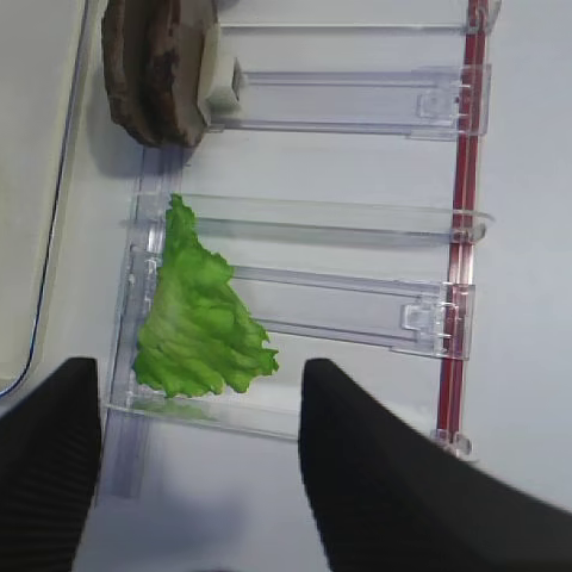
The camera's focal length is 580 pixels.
- If the image were flipped so that up becomes down, which side of the lettuce leaf at (x=199, y=339) would the red strip at (x=465, y=193) be on, right or left?
Options: right | left
- right
- From the viewpoint of someone facing the lens, which side is the lettuce leaf at (x=199, y=339) on when compared to the red strip at (x=465, y=193), left or right?
Options: left | right
- right
